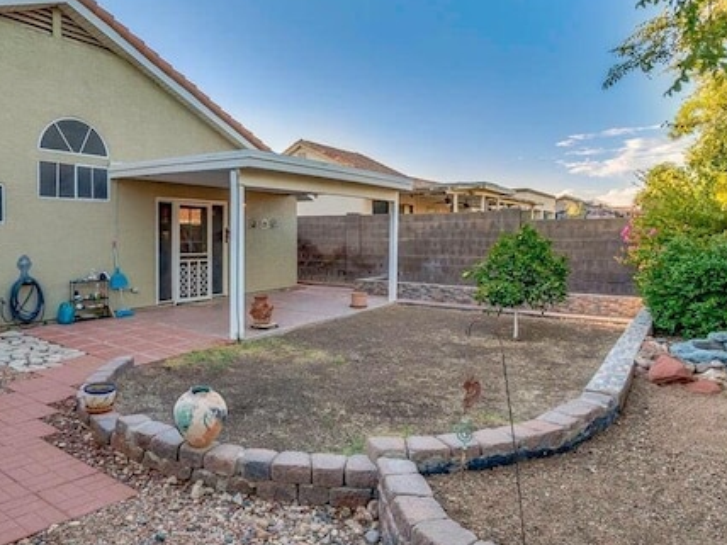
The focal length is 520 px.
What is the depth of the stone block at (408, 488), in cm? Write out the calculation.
Edge pixels: (378, 492), (431, 488)
Actual span: about 32.2 cm
Apparent span = sqrt((431 - 378)^2 + (492 - 488)^2) = 53 px
Depth = focal length * actual span / apparent span = 520 * 32.2 / 53 = 315.9 cm
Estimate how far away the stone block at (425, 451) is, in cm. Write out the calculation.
Edge pixels: (407, 453), (451, 453)
Actual span: about 30.5 cm
Apparent span = 451 - 407 = 44 px
Depth = focal length * actual span / apparent span = 520 * 30.5 / 44 = 360.5 cm
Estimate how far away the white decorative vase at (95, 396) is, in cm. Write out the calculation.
Edge pixels: (79, 398), (116, 398)
Actual span: about 33.0 cm
Apparent span = 116 - 79 = 37 px
Depth = focal length * actual span / apparent span = 520 * 33.0 / 37 = 463.8 cm
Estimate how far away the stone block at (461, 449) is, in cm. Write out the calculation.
Edge pixels: (443, 433), (466, 464)
Actual span: about 26.7 cm
Apparent span = sqrt((466 - 443)^2 + (464 - 433)^2) = 39 px
Depth = focal length * actual span / apparent span = 520 * 26.7 / 39 = 356.0 cm
